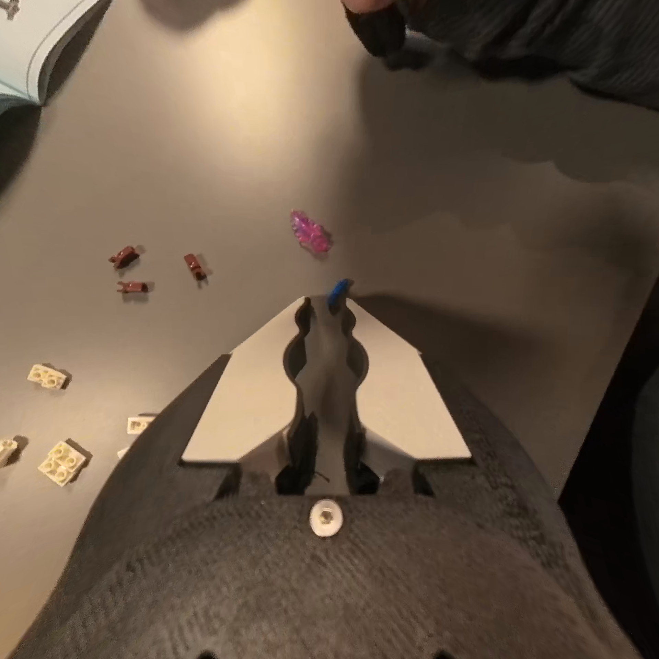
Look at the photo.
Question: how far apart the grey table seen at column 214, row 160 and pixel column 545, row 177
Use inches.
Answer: roughly 7.6 in

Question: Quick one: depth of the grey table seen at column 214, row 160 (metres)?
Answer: The depth is 0.159 m.

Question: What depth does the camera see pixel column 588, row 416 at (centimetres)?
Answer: It's 15.2 cm away.

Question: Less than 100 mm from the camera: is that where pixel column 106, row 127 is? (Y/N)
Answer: N.

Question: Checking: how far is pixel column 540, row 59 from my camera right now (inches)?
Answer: 6.3 in, roughly.

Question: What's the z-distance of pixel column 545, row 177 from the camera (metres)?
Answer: Approximately 0.162 m.

